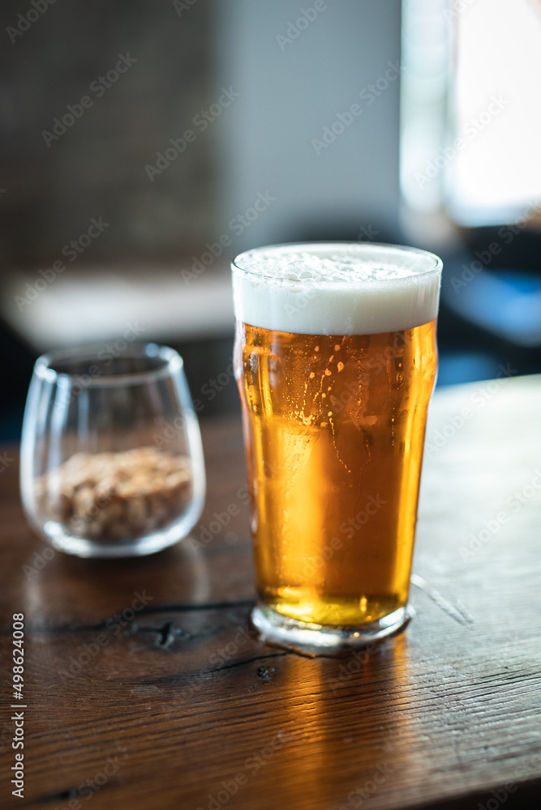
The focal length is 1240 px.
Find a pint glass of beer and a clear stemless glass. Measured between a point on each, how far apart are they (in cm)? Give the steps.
Pint glass of beer: pixel (333, 433), depth ≈ 50.4 cm
Clear stemless glass: pixel (111, 450), depth ≈ 61.8 cm
Offset in the image plane ≈ 10.5 cm
Depth offset = 61.8 - 50.4 = 11.4 cm
Total distance = √(offset in the image plane² + depth offset²) = √(10.5² + 11.4²) = 15.5 cm
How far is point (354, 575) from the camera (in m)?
0.519
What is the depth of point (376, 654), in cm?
51.7
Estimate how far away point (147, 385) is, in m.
0.609
